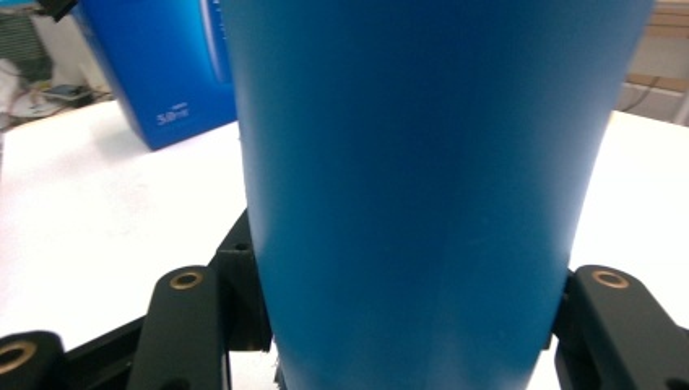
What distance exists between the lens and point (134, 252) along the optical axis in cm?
25.8

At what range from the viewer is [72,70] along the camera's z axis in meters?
2.291

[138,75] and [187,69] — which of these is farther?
[187,69]

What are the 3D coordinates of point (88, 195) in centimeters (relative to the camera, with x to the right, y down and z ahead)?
(-23.9, 0.1, 32.8)

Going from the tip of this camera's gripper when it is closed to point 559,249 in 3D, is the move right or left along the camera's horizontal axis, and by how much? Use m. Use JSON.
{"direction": "right", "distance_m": 0.026}

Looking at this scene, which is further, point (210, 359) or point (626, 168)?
point (626, 168)

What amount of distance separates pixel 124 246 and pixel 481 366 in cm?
27.9

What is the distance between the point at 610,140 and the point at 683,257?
0.493 feet

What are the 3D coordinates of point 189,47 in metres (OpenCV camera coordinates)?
(-0.161, -0.153, 0.366)

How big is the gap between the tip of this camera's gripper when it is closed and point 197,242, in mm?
191

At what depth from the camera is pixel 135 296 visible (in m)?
0.224

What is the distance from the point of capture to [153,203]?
308mm

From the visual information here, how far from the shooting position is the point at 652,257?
21.4 cm

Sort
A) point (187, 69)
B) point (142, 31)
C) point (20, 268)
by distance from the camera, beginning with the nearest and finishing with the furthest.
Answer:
point (20, 268)
point (142, 31)
point (187, 69)

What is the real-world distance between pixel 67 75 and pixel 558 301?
3.046 m

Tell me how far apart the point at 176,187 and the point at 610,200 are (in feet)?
1.174

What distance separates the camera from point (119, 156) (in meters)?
0.388

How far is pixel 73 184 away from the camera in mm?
349

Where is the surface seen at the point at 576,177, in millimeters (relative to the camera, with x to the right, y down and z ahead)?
(33, -2, 49)

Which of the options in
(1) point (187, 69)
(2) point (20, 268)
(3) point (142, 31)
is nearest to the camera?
(2) point (20, 268)

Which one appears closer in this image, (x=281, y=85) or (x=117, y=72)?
(x=281, y=85)

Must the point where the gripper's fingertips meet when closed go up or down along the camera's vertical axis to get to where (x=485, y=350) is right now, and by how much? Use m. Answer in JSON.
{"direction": "down", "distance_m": 0.020}

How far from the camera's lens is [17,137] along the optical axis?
0.466 metres

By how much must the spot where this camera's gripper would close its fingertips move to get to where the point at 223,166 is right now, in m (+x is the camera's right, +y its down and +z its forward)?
(-0.128, -0.034, 0.236)

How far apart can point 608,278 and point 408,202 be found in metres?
0.056

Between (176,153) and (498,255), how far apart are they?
39.3 cm

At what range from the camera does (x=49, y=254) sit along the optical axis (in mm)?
266
